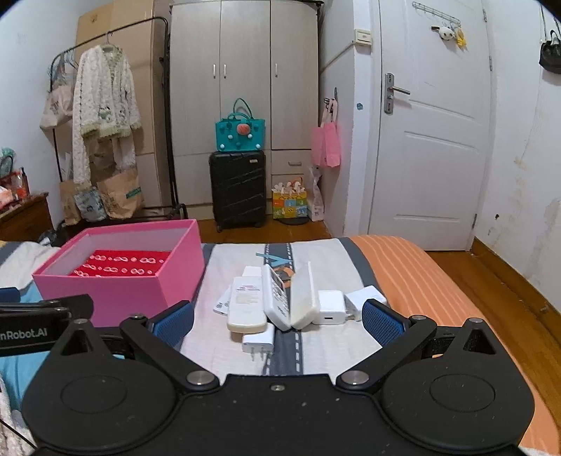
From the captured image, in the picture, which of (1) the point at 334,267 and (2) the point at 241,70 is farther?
(2) the point at 241,70

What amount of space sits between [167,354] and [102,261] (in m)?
0.520

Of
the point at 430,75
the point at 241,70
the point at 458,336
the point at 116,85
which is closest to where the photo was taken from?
the point at 458,336

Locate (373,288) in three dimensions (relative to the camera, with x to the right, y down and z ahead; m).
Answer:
(0.156, 0.076, 0.406)

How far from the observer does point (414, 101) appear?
1.091m

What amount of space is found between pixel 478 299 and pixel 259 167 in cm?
151.4

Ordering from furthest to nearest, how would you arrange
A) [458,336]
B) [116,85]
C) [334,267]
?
[116,85], [334,267], [458,336]

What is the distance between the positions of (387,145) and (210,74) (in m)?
1.222

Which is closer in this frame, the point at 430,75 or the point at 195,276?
the point at 195,276

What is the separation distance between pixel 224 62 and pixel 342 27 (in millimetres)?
812

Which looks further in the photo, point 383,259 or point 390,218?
point 390,218

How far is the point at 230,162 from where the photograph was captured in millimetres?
1563

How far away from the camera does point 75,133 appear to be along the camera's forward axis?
1.055 meters

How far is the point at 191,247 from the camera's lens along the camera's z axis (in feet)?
1.438

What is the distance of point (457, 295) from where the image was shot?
1.366 ft

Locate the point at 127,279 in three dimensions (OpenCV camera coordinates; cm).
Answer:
(-19.2, 4.8, 29.1)

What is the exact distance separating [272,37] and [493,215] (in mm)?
1902

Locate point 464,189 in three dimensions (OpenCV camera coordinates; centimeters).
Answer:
(116.3, -32.8, 129.8)

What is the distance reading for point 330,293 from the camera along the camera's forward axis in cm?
40.0

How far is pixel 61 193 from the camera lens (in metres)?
1.420

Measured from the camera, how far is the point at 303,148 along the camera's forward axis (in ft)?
5.951

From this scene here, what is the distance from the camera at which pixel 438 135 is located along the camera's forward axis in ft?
3.816

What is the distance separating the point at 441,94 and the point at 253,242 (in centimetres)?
144.4
